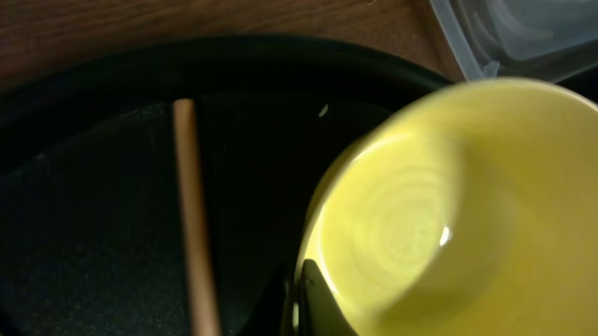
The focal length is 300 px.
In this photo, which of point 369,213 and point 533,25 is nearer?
point 369,213

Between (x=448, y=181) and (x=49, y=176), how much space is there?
0.16 meters

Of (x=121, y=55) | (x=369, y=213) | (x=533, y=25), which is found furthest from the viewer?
(x=533, y=25)

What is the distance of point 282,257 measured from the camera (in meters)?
0.13

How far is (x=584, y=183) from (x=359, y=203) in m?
0.08

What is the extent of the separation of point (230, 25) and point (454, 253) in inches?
5.60

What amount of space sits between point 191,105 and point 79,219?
0.06 metres

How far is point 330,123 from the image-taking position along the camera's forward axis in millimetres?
138

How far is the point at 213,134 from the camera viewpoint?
0.13 m

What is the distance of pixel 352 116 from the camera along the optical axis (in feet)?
0.46

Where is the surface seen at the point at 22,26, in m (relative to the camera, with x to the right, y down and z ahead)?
(-0.106, -0.055, 0.115)

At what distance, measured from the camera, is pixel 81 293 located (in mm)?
115

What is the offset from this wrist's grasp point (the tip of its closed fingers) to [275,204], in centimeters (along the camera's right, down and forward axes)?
(-1.0, -1.8, 3.7)

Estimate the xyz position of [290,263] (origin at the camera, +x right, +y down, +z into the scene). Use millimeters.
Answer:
(-4, 42, 133)

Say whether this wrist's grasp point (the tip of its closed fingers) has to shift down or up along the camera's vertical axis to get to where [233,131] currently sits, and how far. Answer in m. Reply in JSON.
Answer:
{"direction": "up", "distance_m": 0.050}

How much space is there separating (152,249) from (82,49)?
85 millimetres

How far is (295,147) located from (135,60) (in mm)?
69

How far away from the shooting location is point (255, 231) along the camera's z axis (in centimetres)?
13.0

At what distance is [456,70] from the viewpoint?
154mm

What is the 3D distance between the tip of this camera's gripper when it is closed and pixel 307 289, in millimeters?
24

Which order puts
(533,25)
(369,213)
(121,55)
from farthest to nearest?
(533,25) > (369,213) > (121,55)

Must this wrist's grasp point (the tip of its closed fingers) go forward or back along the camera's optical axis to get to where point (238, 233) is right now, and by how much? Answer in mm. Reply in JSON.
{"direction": "forward", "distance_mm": 33}

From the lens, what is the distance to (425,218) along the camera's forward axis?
0.437 feet

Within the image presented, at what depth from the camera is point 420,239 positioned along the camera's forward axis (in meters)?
0.13

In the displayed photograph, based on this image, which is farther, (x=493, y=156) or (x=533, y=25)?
(x=533, y=25)

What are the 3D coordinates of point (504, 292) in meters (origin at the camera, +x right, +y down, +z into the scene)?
(0.088, 0.053, 0.129)
